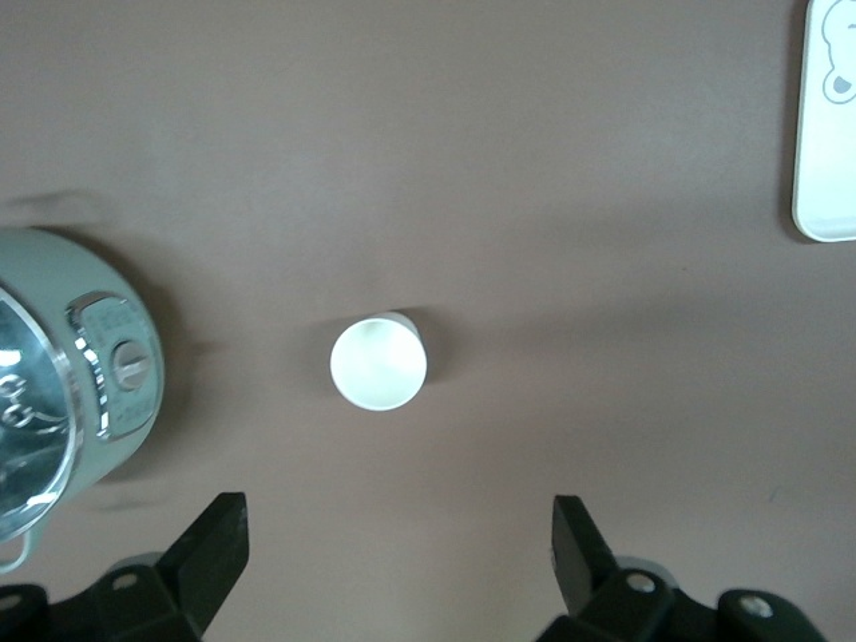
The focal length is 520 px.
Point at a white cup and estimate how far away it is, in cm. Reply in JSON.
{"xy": [364, 364], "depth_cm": 43.7}
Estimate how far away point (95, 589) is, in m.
0.103
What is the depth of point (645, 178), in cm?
46.1
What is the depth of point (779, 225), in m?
0.467
